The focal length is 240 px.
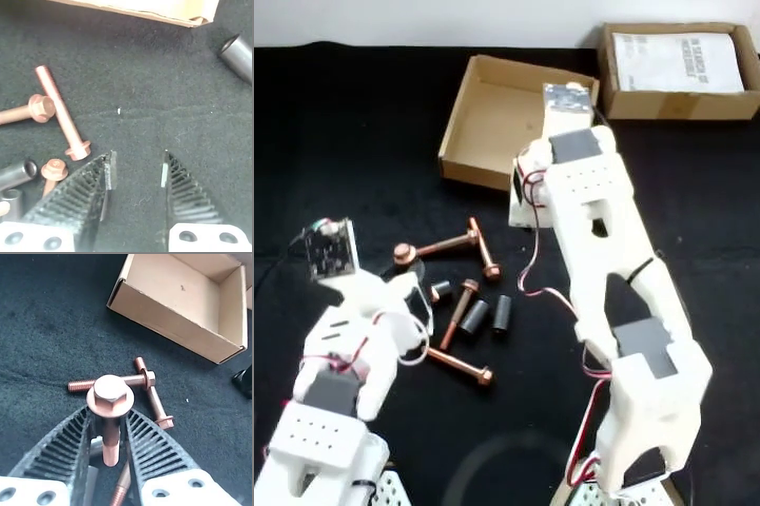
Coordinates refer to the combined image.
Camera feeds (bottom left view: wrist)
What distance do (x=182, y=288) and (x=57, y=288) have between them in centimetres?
15.8

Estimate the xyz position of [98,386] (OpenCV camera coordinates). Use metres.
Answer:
(-0.012, 0.003, 0.104)

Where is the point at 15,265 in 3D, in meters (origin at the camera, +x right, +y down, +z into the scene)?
(-0.102, -0.107, 0.223)

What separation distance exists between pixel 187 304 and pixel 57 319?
0.542ft

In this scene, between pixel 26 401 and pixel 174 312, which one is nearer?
pixel 26 401

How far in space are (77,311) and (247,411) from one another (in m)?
0.213

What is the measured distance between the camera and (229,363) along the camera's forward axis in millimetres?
287

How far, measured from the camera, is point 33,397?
0.590 feet

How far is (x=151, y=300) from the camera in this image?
225mm

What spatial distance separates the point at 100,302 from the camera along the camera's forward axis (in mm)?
246

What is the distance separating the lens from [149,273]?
0.947 feet

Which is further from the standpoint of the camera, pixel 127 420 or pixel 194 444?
pixel 194 444

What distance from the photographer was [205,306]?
12.27 inches

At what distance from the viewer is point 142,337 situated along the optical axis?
249 mm

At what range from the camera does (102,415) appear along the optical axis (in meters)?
0.106

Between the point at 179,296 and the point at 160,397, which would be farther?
the point at 179,296

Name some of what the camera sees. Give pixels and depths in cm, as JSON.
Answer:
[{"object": "copper bolt", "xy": [110, 396], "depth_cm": 10.2}]

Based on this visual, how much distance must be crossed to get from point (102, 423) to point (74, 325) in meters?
0.135
